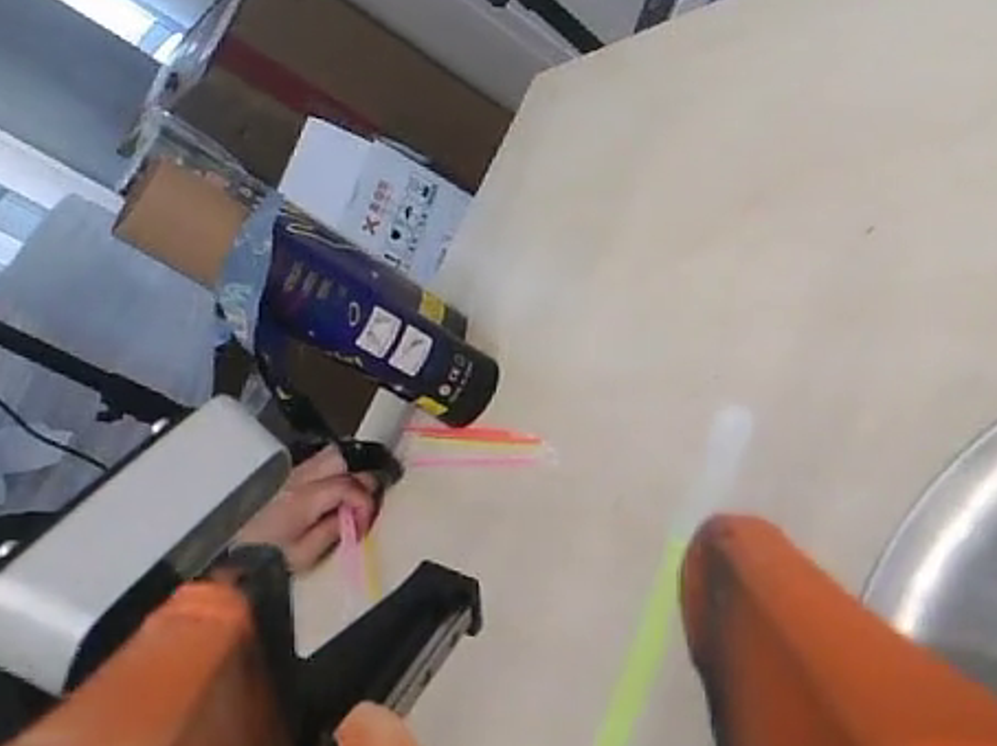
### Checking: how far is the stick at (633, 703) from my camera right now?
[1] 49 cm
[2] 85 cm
1

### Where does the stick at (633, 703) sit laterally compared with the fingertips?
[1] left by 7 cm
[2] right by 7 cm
2

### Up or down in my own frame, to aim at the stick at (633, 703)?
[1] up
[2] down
2

